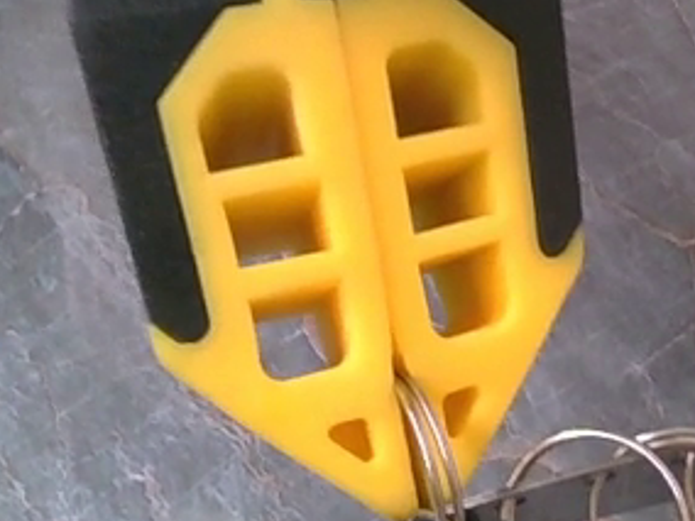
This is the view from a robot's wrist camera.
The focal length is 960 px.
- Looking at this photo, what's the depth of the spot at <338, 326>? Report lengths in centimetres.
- 11.4 cm
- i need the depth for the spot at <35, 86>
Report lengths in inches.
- 15.8 in
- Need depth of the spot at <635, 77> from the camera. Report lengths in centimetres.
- 35.7 cm
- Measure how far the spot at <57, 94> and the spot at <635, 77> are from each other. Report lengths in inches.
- 8.9 in
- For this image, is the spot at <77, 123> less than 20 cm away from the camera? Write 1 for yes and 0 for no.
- 0
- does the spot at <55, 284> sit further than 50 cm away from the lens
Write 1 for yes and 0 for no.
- 0
